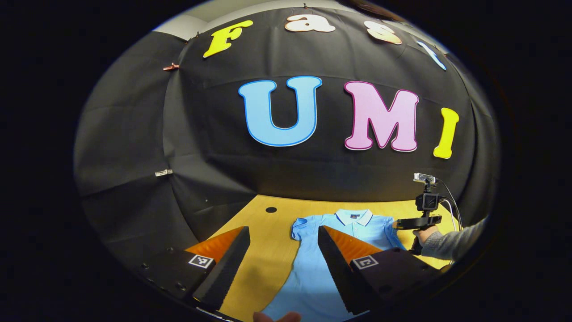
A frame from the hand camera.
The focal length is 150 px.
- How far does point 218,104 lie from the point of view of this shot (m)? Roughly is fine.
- 0.56 metres.
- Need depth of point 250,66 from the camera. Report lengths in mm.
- 479 millimetres.
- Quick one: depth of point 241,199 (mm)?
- 780 millimetres.
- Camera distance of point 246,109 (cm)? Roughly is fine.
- 55 centimetres.
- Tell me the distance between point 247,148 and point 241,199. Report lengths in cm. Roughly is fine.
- 36 centimetres.
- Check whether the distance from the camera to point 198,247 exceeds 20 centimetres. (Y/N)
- N.
